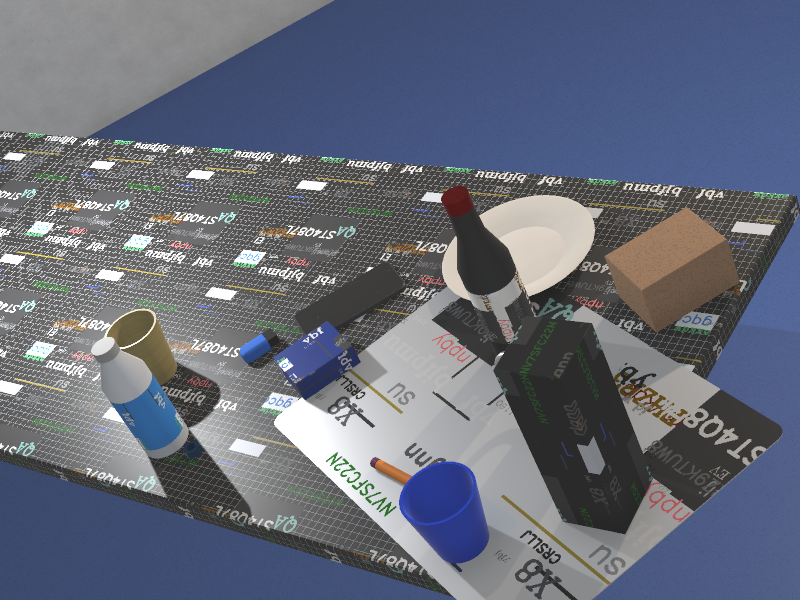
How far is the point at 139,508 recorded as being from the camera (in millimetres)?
2839

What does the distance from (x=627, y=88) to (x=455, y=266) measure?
1593mm

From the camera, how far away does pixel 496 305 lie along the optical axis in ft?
5.25

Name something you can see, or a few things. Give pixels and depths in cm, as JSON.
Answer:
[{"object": "nut", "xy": [192, 449], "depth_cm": 176.5}]

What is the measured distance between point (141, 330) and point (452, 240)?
41.6 centimetres

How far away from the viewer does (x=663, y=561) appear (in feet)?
7.52

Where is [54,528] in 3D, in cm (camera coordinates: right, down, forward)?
(-67.6, 44.7, 288.7)

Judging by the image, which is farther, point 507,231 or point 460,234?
point 507,231

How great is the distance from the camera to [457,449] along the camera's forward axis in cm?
160.0

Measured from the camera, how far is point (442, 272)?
5.933ft

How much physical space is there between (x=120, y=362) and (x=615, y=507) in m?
0.62

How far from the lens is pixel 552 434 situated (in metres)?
1.37

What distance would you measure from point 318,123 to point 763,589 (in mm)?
1869

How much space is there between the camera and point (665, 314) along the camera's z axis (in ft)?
5.29

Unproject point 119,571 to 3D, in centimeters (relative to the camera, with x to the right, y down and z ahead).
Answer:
(-51.8, 50.2, 272.8)

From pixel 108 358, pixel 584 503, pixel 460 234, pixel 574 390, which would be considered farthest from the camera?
pixel 108 358

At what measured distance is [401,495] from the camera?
4.822ft
